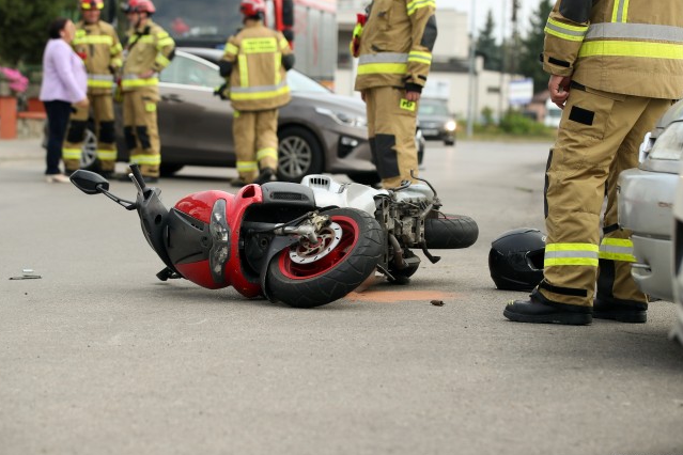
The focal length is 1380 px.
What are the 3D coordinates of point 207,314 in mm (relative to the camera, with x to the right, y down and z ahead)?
(-606, 395, 6249)

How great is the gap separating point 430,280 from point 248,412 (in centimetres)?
369

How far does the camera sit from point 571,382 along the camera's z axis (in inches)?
186

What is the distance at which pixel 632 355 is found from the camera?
17.4 ft

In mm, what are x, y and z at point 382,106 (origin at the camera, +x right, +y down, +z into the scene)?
(283, -845, 9599)

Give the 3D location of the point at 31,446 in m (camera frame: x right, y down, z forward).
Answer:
(-0.86, 0.61, 3.84)

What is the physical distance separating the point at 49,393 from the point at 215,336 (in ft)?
3.93

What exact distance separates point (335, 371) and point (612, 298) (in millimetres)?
1796

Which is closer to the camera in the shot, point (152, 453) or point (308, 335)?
point (152, 453)

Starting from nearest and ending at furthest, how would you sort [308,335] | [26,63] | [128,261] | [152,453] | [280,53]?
[152,453] < [308,335] < [128,261] < [280,53] < [26,63]

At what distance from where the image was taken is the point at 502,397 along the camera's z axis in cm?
449

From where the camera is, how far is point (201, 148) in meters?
16.3

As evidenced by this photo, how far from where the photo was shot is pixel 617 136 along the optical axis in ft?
19.4

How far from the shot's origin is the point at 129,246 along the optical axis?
31.5ft

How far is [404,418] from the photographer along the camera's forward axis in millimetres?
4203

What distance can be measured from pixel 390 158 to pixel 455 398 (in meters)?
5.13

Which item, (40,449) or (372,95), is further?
(372,95)

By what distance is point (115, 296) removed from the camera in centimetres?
696

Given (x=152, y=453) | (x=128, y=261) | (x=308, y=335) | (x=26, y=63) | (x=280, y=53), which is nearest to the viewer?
(x=152, y=453)

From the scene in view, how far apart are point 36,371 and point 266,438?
4.14 feet

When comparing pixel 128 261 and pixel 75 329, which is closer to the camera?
pixel 75 329

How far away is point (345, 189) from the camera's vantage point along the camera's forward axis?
690 centimetres

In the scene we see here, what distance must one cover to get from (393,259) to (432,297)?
0.32m
